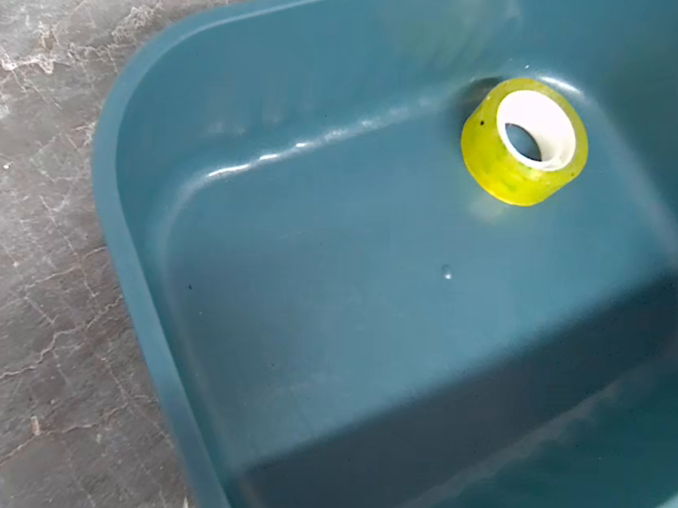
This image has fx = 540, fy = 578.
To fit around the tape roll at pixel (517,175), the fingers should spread 5.1 centimetres.
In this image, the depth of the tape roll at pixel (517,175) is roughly 22.1 centimetres.
